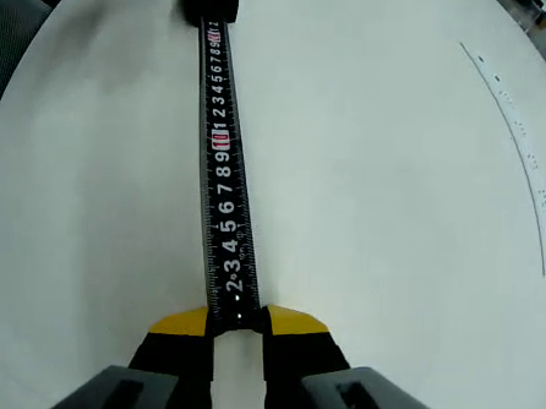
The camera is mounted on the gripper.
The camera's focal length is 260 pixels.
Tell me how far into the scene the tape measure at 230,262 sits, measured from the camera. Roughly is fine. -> 11 centimeters.
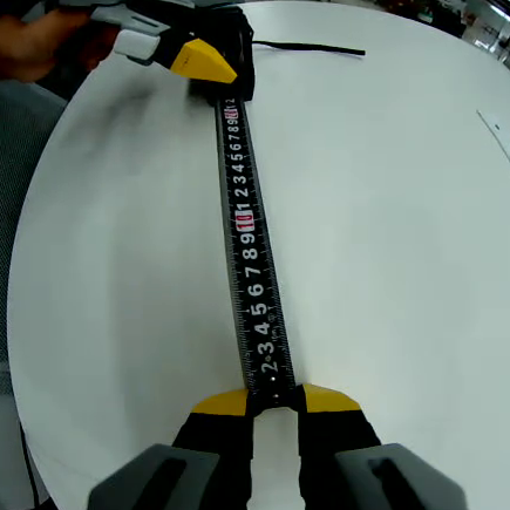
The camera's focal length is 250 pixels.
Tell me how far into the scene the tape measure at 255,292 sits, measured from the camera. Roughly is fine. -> 12 centimeters.
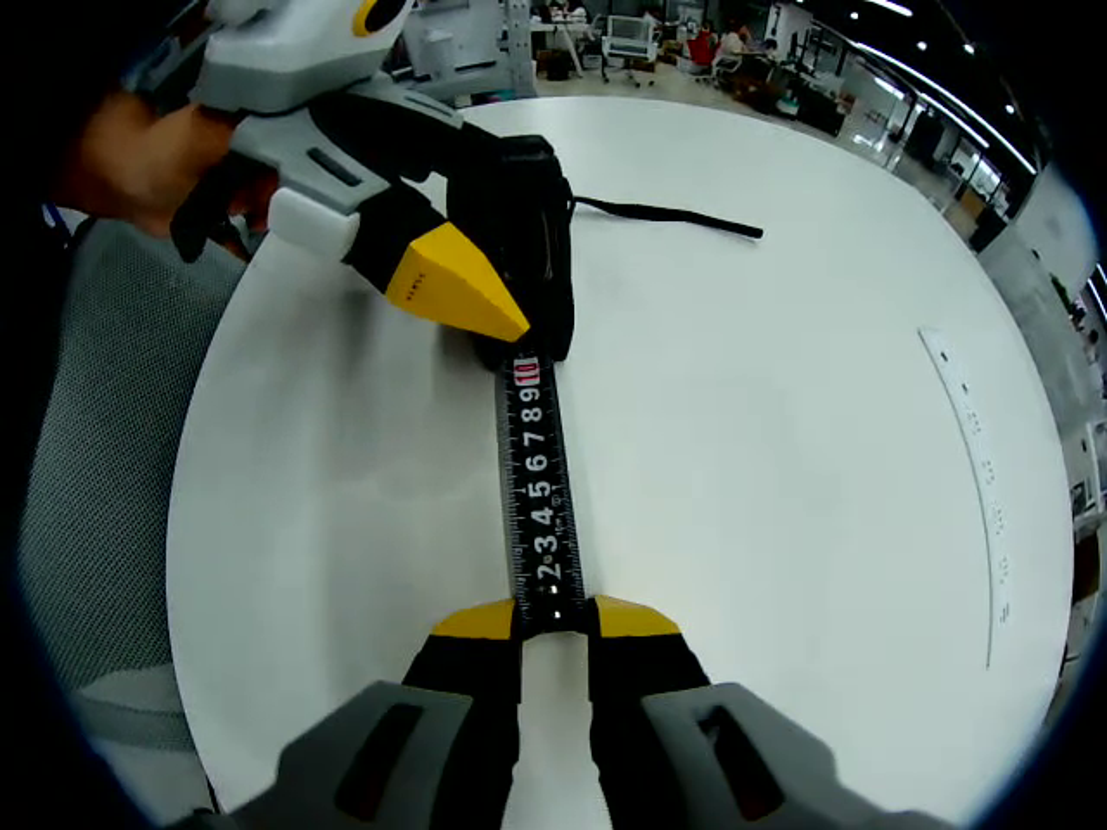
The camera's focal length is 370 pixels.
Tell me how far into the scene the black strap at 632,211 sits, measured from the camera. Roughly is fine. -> 21 centimeters.
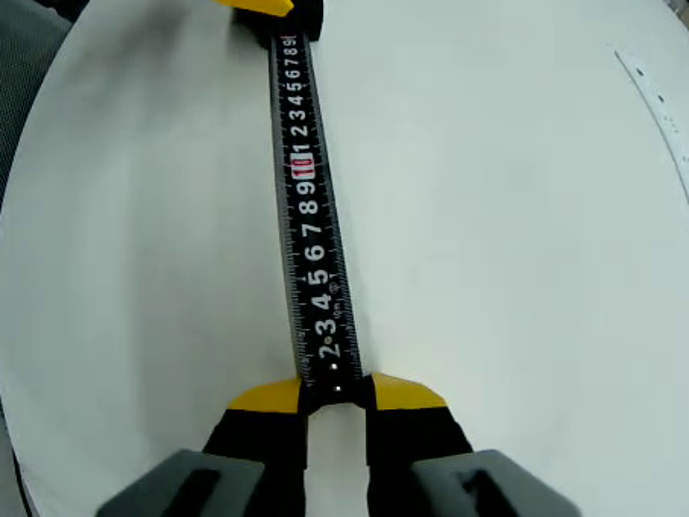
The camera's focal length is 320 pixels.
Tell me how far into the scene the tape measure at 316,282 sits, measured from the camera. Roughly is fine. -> 12 centimeters.
